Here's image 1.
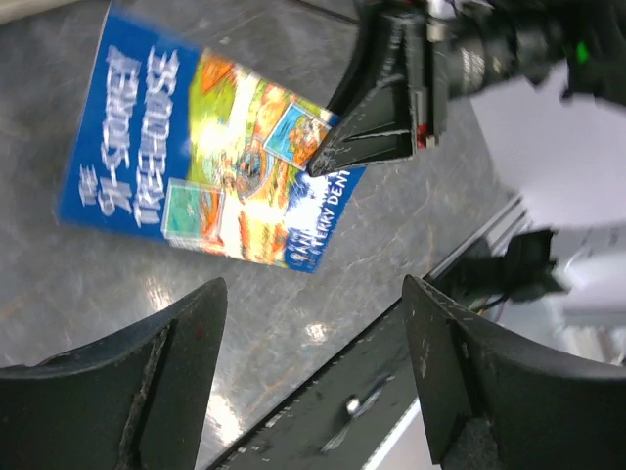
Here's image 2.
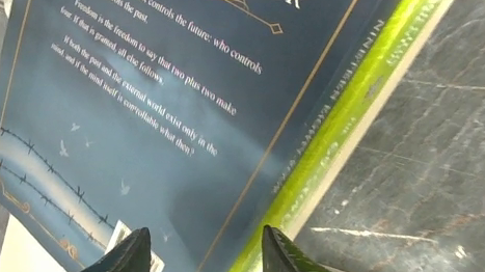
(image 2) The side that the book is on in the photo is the left.
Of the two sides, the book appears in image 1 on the left.
